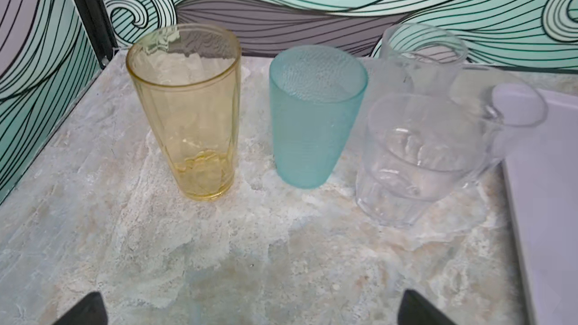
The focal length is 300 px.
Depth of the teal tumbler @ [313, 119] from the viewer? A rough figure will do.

9 inches

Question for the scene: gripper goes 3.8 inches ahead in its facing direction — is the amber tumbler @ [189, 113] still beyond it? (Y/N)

Y

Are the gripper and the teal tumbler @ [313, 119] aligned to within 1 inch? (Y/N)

N

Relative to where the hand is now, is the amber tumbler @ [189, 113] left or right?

left

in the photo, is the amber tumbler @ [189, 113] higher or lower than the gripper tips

higher

